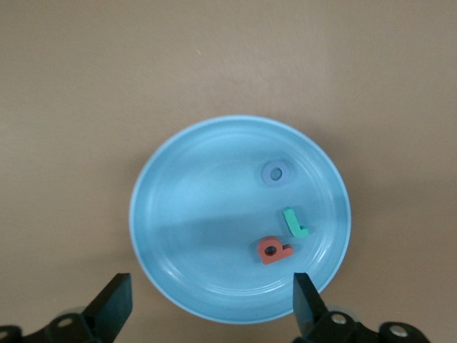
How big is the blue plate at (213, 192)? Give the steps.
Real size: about 19.8 cm
Opposite edges: (130, 219), (350, 219)
Size in pixels = 350 - 130 = 220 px
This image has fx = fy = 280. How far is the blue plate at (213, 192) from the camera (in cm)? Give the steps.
Depth = focal length * real size / size in pixels = 280 * 19.8 / 220 = 25.2 cm
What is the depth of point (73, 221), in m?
0.275
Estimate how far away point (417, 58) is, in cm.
24.1
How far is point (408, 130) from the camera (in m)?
0.253
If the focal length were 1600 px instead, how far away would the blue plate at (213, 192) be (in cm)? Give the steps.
Depth = focal length * real size / size in pixels = 1600 * 19.8 / 220 = 144.0 cm
